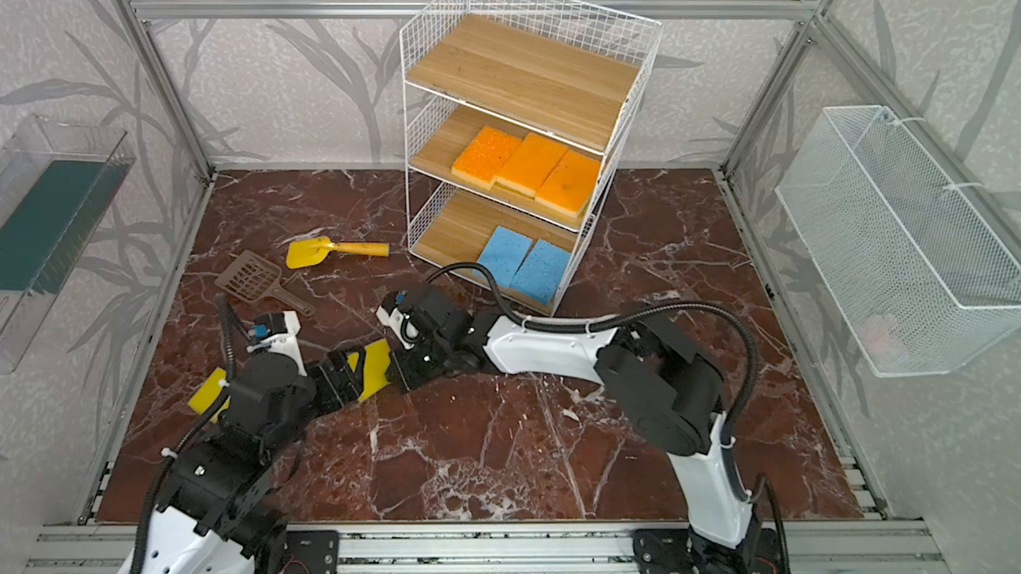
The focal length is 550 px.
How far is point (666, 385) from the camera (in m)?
0.522
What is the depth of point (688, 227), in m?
1.138
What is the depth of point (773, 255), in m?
1.141
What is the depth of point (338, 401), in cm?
68.2
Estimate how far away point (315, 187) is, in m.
1.209
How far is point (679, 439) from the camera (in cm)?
52.3
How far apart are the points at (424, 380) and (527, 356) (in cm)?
23.2
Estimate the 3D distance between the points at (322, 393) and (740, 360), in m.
0.713
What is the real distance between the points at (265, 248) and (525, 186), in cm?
55.1
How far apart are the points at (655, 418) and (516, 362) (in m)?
0.179
